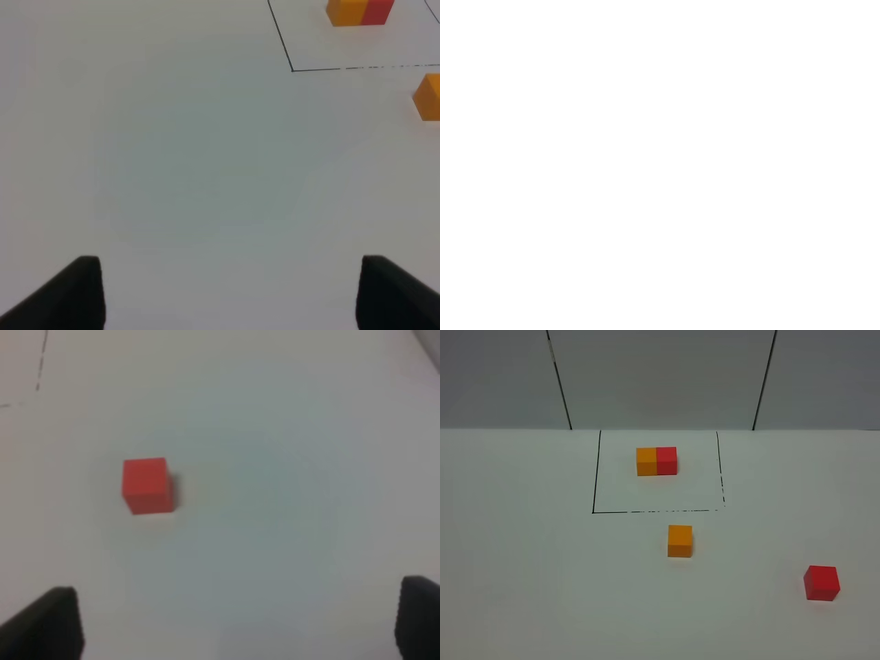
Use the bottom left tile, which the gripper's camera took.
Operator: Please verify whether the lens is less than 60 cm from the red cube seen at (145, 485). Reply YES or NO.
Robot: YES
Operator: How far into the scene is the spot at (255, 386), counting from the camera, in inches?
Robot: about 18.7 in
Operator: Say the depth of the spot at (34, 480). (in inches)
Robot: about 16.1 in
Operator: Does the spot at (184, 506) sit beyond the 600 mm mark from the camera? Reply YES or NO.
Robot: NO
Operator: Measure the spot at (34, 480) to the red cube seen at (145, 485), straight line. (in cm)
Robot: about 15.6 cm
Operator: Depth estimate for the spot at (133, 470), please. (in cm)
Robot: about 35.7 cm
